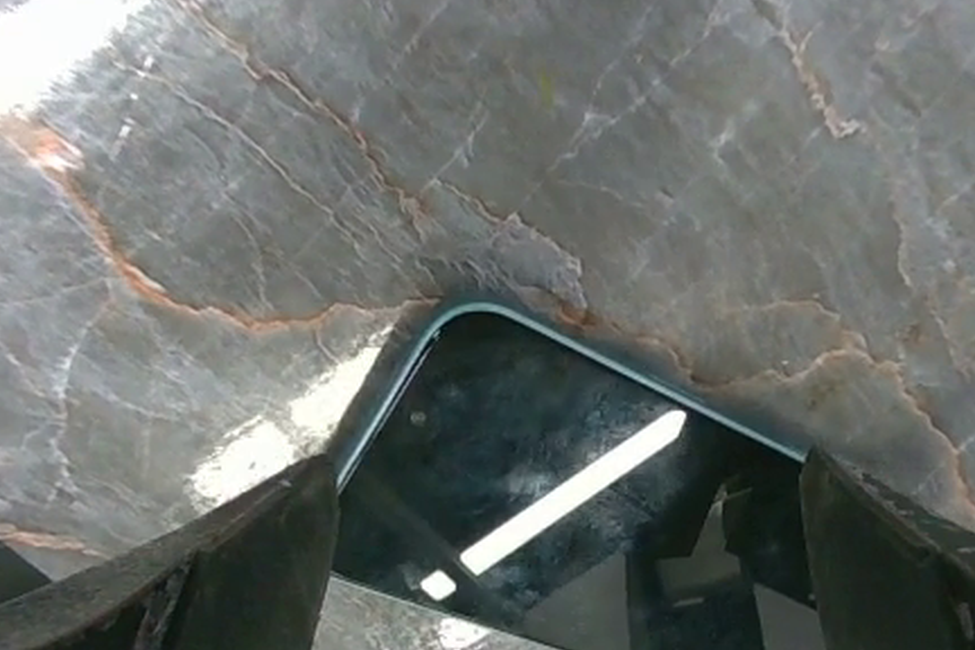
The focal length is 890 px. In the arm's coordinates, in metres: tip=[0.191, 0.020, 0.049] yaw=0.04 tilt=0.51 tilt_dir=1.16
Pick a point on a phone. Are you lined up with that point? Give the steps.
Phone: pixel (536, 490)
Spot straight below the gripper: (530, 397)
Error right in the image ~ 0.001 m
Error up in the image ~ -0.023 m
Image right, in the arm's axes = (cos(yaw), sin(yaw)) = (cos(0.04), sin(0.04)) = (0.999, 0.040)
Image up, in the arm's axes = (-sin(yaw), cos(yaw)) = (-0.040, 0.999)
Move = error right * image right + error up * image up = 0.001 * (0.999, 0.040) + (-0.023) * (-0.040, 0.999) = (0.002, -0.023) m
New position = tip + move = (0.191, 0.020) + (0.002, -0.023) = (0.193, -0.003) m
Distance to move = sqrt(0.002**2 + (-0.023)**2) = 0.023 m
Lined up (within 0.02 m)? 0.023 >= 0.02, so no
